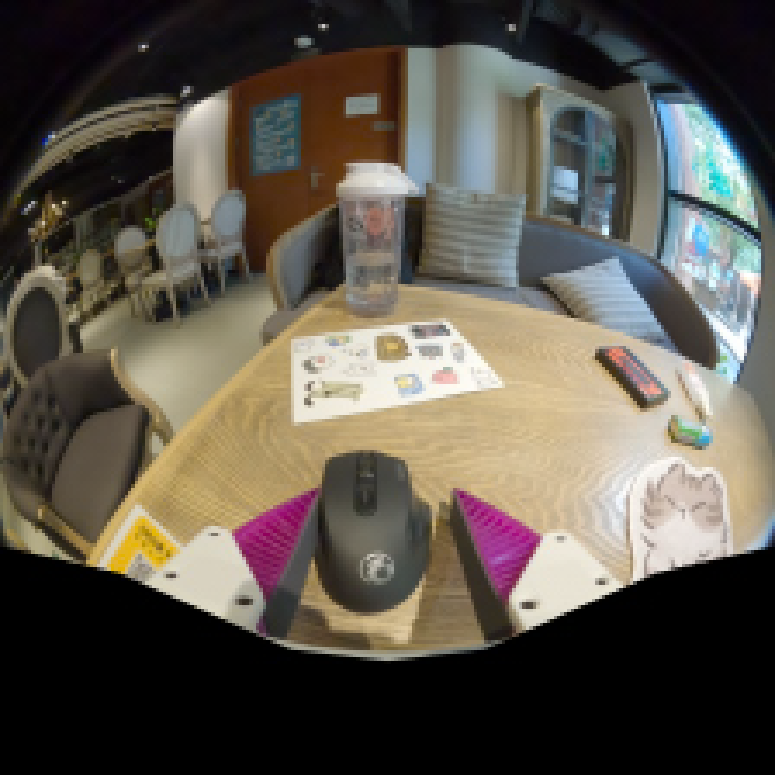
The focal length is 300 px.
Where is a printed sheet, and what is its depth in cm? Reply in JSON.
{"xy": [382, 368], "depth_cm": 33.6}
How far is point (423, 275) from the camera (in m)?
1.215
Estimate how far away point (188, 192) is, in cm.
230.8
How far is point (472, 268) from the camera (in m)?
1.145
